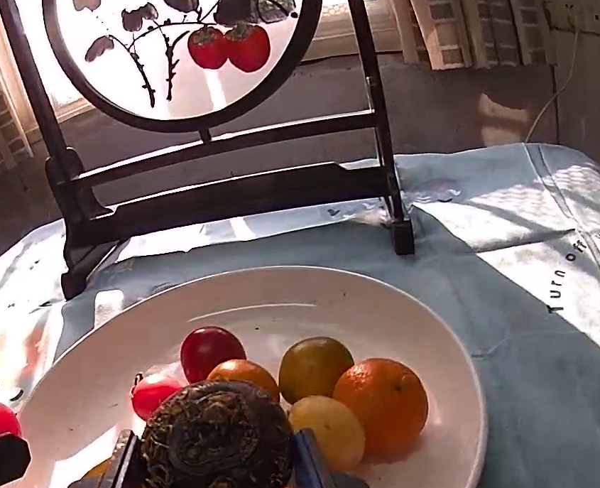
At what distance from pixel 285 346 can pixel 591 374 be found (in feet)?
0.64

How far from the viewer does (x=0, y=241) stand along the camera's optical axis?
1.21 m

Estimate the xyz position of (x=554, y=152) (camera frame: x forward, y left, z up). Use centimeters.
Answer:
(51.8, -35.1, 14.0)

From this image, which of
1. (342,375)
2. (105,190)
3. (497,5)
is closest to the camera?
(342,375)

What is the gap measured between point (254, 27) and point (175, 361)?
11.53 inches

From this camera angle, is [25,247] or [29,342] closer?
[29,342]

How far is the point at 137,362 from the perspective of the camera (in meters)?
0.28

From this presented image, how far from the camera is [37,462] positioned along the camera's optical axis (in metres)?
0.19

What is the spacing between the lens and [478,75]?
937 millimetres

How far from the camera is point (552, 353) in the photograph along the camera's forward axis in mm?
221

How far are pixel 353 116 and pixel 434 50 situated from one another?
0.47 m

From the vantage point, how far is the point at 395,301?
0.27 m

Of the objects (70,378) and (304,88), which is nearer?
(70,378)

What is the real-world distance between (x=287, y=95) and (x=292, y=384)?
2.911 ft

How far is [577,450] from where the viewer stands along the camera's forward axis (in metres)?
0.16

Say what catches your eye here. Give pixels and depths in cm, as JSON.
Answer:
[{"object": "dark wrinkled fruit", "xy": [218, 451], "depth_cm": 9.8}]

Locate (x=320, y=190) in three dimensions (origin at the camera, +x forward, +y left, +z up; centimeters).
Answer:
(43.6, -2.1, 5.3)

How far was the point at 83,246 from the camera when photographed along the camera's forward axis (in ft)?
1.49
